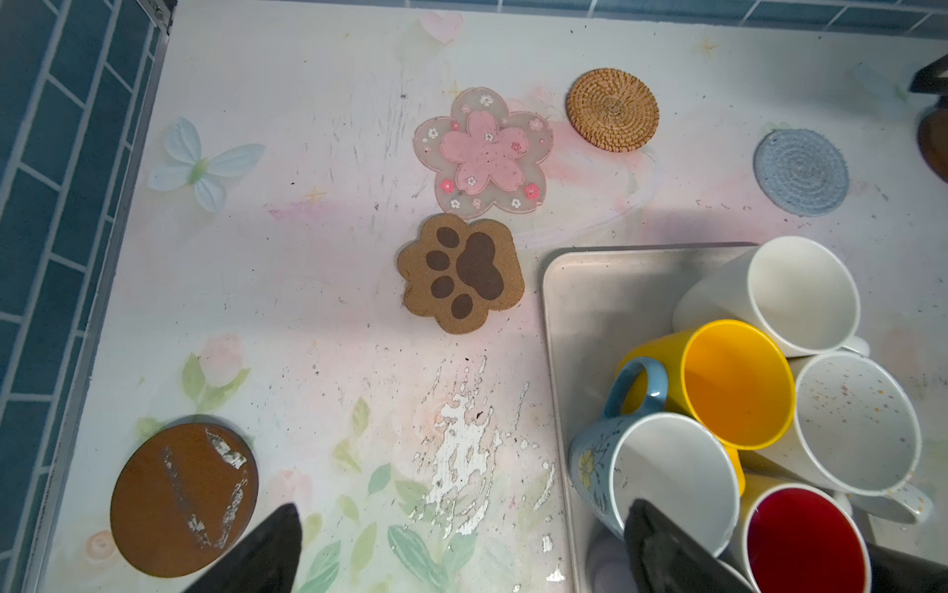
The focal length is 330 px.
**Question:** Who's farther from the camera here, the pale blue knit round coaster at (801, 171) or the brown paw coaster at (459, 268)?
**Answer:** The pale blue knit round coaster

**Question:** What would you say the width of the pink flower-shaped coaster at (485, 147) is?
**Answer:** 150 mm

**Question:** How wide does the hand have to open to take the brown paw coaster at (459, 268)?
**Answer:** 115 mm

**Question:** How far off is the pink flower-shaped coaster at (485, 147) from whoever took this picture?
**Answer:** 369 mm

